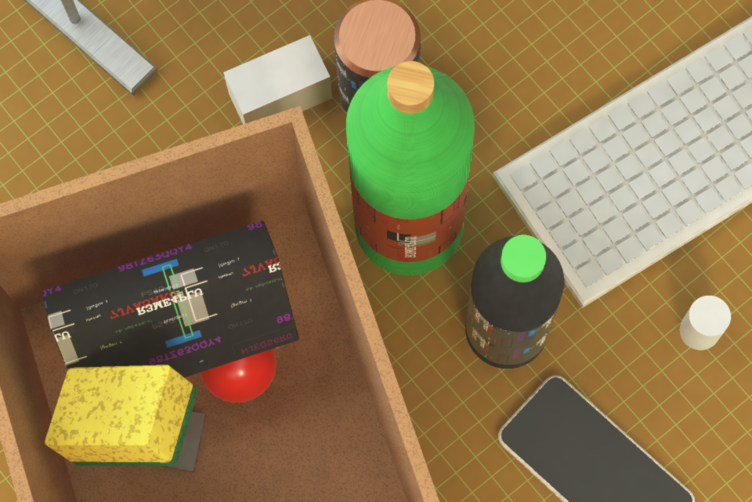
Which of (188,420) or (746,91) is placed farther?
(746,91)

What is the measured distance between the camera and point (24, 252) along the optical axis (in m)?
1.32

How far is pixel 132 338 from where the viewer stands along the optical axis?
130.3cm

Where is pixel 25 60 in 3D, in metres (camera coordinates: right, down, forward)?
(-0.291, -0.158, 1.502)

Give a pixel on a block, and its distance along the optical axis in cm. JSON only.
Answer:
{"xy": [280, 81], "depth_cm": 144.2}

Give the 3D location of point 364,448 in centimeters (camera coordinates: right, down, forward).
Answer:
(-0.9, 15.3, 140.7)

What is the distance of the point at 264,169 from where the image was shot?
132.4 centimetres

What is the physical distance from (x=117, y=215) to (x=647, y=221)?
423 millimetres

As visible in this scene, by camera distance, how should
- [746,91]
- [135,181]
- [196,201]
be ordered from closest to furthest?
[135,181] → [196,201] → [746,91]

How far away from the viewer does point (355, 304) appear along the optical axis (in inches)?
47.89

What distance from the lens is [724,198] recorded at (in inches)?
56.82

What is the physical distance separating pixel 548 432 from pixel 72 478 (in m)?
0.37

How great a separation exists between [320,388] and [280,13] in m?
0.32

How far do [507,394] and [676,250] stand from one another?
18.0 centimetres

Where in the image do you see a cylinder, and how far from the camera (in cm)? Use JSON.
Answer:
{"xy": [705, 322], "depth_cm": 138.3}

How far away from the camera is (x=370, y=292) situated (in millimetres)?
1444

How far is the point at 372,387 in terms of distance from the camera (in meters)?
1.35

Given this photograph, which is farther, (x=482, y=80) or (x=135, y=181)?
(x=482, y=80)

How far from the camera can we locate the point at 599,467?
4.576ft
